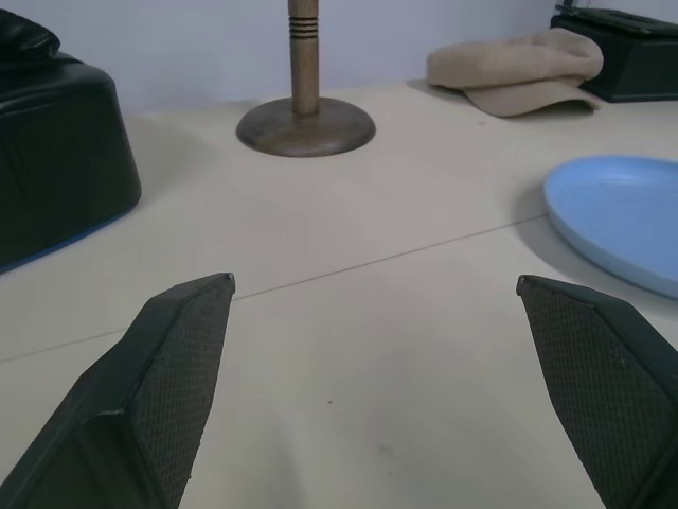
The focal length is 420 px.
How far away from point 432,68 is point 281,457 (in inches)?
22.03

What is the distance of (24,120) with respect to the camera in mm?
271

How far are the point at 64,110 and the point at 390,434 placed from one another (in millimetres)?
300

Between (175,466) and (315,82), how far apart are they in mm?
455

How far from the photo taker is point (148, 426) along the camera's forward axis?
0.060 metres

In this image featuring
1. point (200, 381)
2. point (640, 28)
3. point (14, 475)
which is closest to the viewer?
point (14, 475)

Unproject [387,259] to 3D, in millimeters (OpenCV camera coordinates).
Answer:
(32, 2, 296)

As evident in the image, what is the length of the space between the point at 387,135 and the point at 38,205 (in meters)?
0.342

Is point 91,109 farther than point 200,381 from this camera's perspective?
Yes

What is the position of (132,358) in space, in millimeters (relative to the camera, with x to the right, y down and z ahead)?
(-31, 15, 63)

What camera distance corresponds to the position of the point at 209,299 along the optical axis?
0.086m

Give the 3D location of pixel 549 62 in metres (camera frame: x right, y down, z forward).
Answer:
(0.257, -0.241, 0.514)

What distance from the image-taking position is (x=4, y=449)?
0.609 ft

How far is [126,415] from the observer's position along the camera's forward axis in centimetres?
5.5

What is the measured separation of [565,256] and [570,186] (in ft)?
0.305

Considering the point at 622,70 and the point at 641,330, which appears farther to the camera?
the point at 622,70

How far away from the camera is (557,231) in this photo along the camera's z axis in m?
0.323

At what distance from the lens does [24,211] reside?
0.288 meters

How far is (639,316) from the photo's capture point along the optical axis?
0.236 feet

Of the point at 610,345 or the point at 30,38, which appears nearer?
the point at 610,345

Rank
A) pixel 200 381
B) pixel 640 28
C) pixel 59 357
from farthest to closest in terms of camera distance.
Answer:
pixel 640 28 → pixel 59 357 → pixel 200 381

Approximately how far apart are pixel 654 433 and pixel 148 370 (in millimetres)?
74

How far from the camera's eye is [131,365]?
0.202ft
